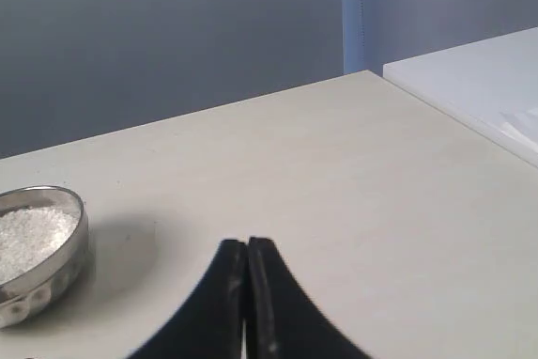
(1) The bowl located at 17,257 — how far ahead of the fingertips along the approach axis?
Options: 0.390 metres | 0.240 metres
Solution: 0.240 metres
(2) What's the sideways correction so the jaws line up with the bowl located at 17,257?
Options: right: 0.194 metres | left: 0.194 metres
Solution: left: 0.194 metres
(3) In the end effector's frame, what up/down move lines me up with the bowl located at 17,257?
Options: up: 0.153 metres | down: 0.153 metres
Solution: down: 0.153 metres
